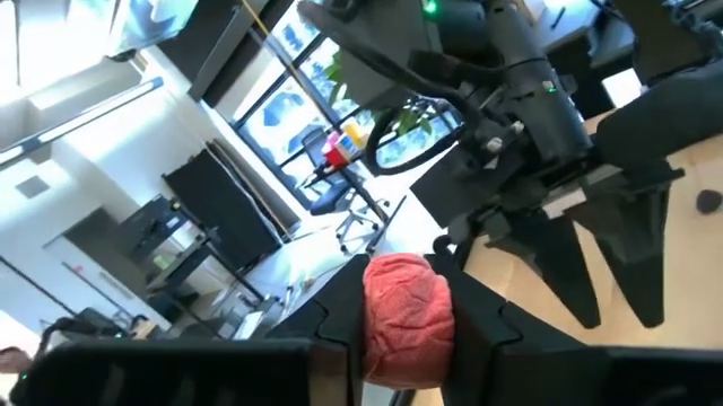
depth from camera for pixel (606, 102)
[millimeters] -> 869 millimeters
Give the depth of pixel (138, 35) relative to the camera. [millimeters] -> 3296 millimeters
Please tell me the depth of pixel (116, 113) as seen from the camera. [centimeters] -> 406.8 centimeters
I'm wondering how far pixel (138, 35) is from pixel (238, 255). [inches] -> 102.8 inches
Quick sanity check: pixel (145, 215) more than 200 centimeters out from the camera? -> yes
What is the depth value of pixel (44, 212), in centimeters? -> 370.5 centimeters
